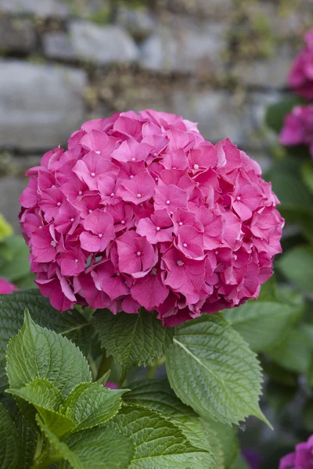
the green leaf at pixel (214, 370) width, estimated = 5.8 centimetres.
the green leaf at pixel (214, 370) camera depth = 54.1 centimetres.
